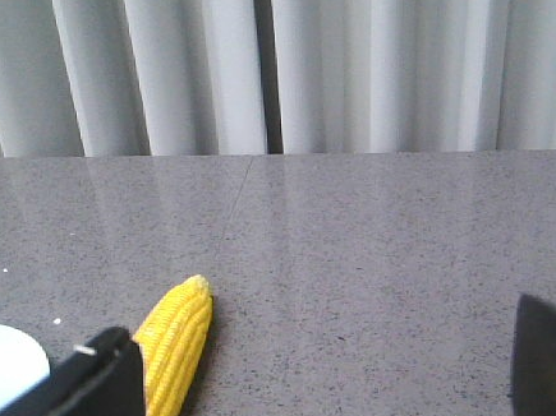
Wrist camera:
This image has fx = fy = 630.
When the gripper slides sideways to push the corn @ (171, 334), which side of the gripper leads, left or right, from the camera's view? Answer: left
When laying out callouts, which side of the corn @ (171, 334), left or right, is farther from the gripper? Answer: left
